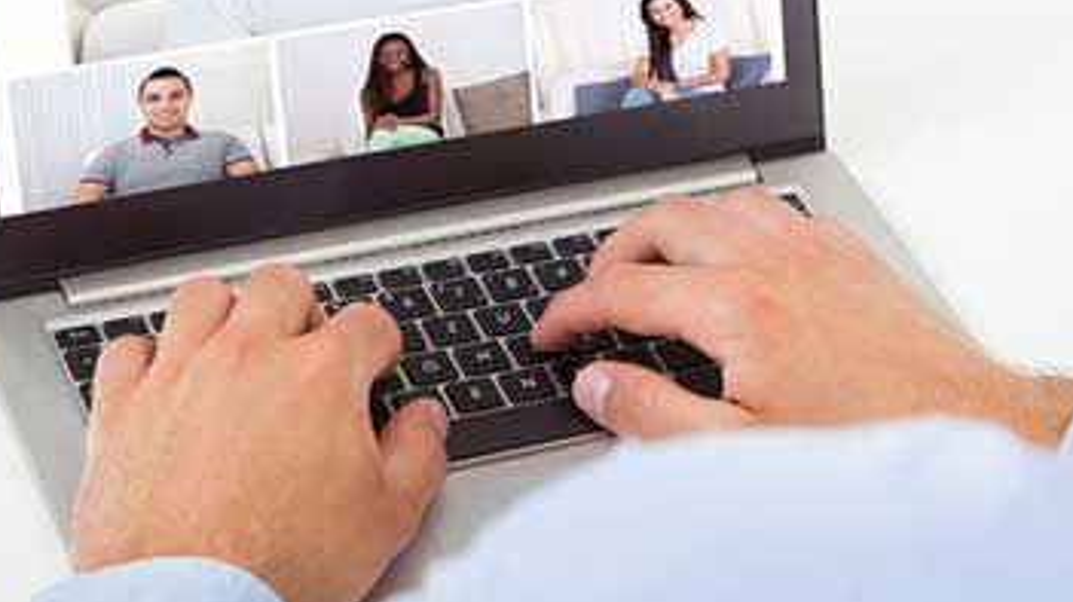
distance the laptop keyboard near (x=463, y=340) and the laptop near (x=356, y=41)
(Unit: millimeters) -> 128 mm
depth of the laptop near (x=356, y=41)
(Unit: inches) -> 62.4 in
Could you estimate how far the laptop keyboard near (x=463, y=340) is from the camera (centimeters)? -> 152.4 cm
